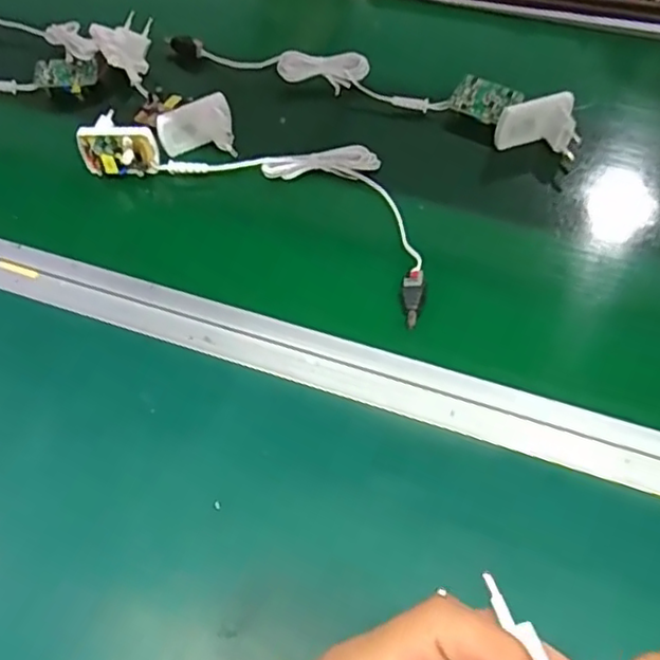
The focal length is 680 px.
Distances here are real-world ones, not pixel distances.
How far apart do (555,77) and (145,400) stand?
52.9 cm

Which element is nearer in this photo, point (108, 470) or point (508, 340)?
point (108, 470)

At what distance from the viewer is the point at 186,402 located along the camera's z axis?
1.384ft

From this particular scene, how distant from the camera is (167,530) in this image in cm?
39.7

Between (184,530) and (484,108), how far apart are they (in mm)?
403

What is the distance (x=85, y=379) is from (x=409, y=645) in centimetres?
29.5

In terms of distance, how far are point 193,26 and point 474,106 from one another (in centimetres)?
60.1

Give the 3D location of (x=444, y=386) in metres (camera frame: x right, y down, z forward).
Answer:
(0.072, 0.036, 0.427)

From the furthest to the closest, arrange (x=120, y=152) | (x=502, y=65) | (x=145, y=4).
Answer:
(x=145, y=4)
(x=502, y=65)
(x=120, y=152)

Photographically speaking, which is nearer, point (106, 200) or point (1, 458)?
point (1, 458)

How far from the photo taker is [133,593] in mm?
382

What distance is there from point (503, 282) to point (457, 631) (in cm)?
54.2

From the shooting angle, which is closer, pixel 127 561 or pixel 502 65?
pixel 127 561

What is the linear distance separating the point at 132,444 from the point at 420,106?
368mm

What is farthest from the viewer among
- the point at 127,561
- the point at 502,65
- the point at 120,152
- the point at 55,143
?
the point at 502,65

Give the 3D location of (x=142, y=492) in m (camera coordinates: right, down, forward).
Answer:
(-0.112, 0.097, 0.405)

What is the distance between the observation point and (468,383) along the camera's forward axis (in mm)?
428

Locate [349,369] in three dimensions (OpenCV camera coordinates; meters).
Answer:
(0.013, 0.025, 0.434)

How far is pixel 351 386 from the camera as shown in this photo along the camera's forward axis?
0.421 metres

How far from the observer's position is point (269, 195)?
1.810ft

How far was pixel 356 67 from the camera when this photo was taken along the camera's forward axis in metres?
0.593

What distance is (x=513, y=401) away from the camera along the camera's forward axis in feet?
1.369

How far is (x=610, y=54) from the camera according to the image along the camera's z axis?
65.2 cm
